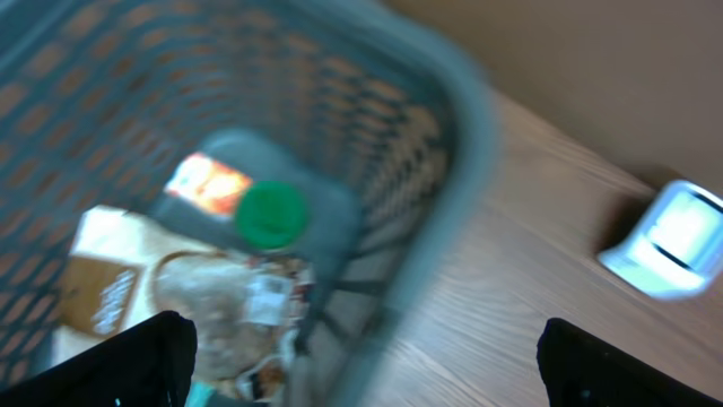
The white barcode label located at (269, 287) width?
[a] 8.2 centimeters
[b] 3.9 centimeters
b

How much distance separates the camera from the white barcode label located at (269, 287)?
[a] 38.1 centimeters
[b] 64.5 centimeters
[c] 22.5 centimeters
a

